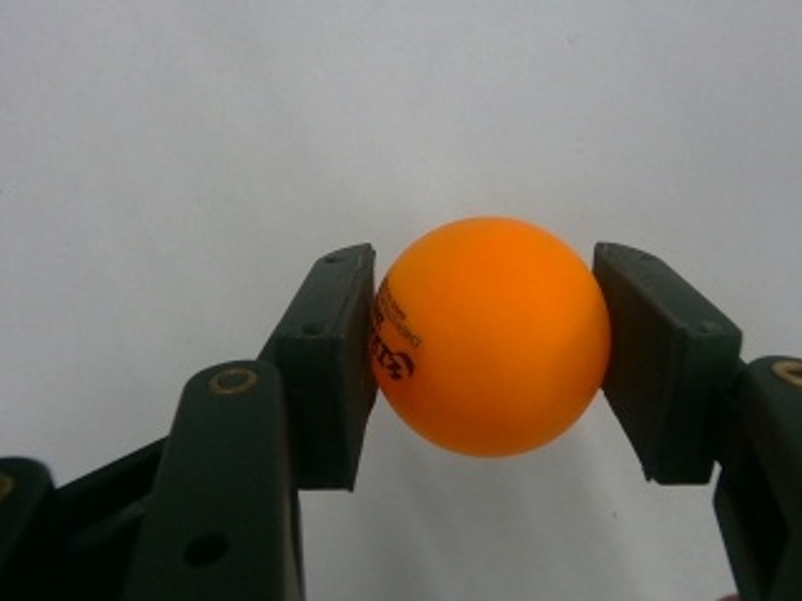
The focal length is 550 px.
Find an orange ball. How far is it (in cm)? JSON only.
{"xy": [492, 334], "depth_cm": 8.6}
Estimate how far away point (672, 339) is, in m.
0.08
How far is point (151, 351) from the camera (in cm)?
16.2
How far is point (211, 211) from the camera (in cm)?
16.5
